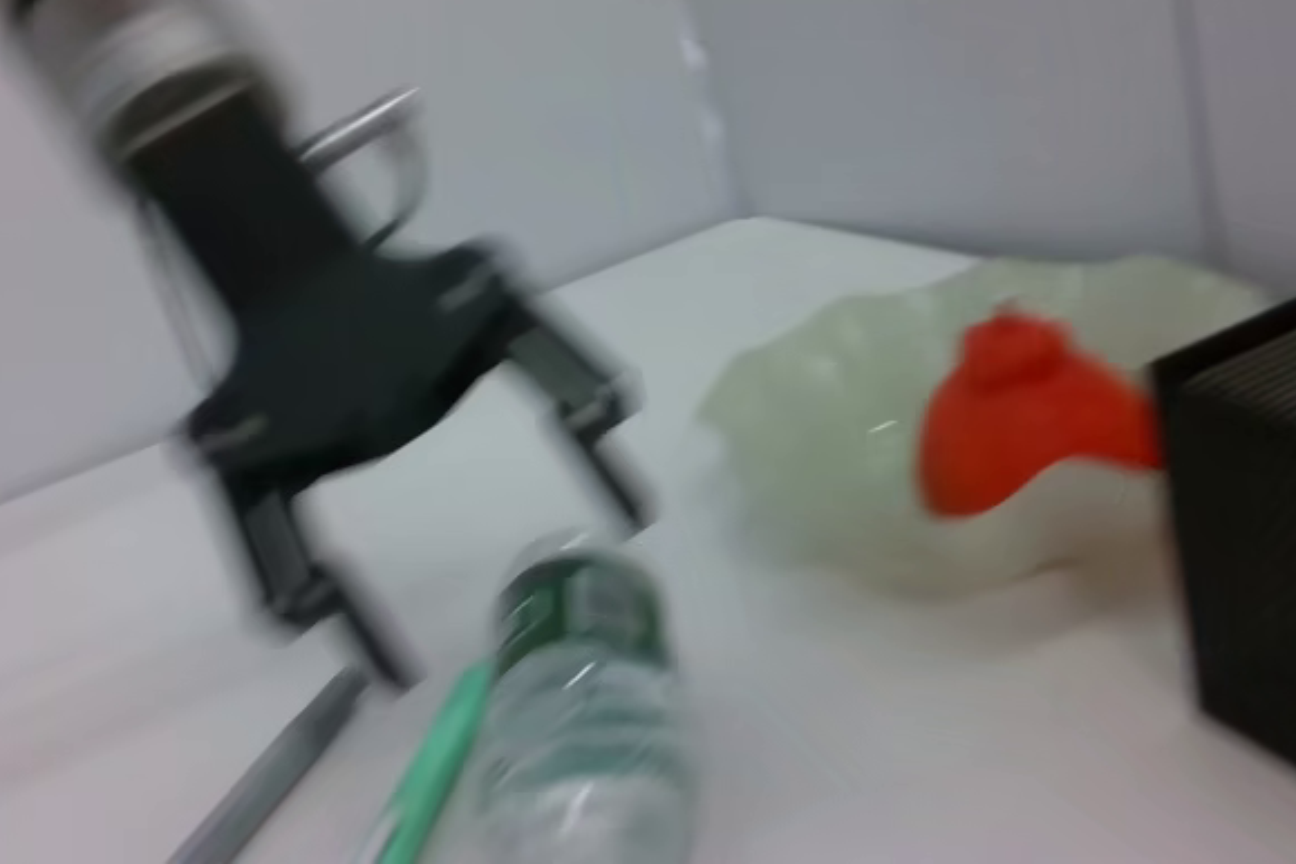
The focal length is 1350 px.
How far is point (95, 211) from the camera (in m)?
0.816
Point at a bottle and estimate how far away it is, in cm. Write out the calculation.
Location: (589, 773)
Endpoints: (491, 699), (681, 699)
Apparent size = 681 - 491 = 190 px
Actual size ≈ 5.4 cm
Distance = focal length * actual size / apparent size = 1350 * 5.4 / 190 = 38.4 cm
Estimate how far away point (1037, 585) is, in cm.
46.1
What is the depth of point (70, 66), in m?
0.372
